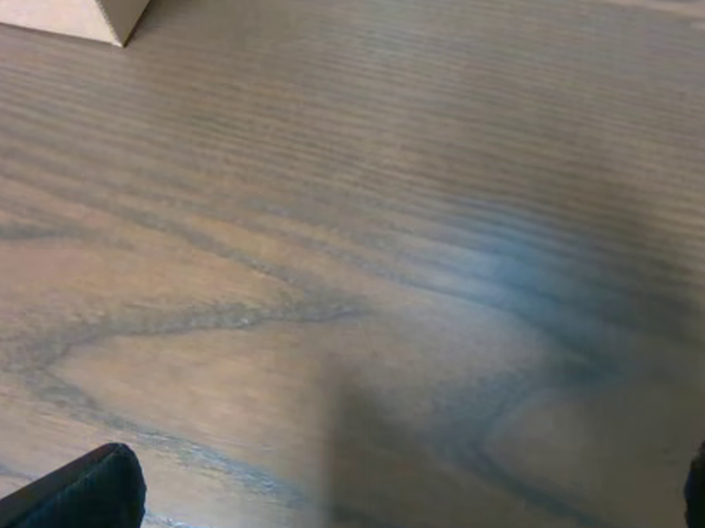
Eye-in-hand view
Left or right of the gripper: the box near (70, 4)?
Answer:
left
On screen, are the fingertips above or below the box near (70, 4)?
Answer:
below
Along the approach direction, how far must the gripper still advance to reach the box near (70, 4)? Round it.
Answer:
approx. 17 cm
